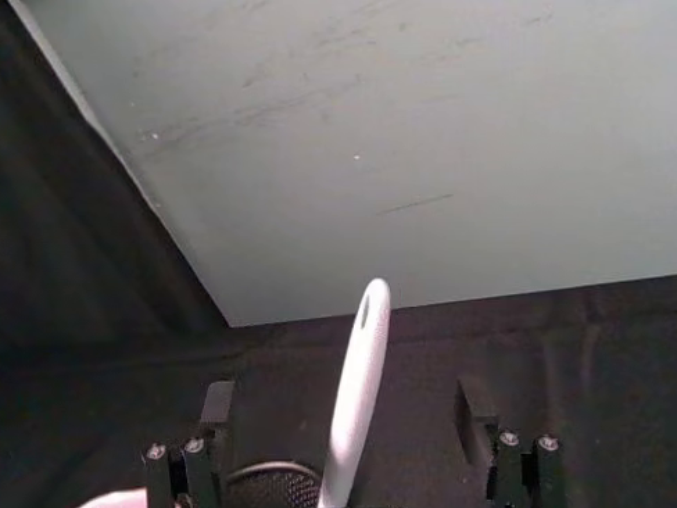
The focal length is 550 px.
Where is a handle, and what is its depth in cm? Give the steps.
Location: (366, 353)
Edges: (337, 391), (375, 399)
Size in pixels = sqrt((375 - 337)^2 + (399 - 391)^2) = 39 px
Real size ≈ 1.2 cm
Distance = focal length * real size / size in pixels = 550 * 1.2 / 39 = 16.9 cm
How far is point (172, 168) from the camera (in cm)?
92.9
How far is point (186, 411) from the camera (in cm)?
47.9
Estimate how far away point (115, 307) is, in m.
0.979
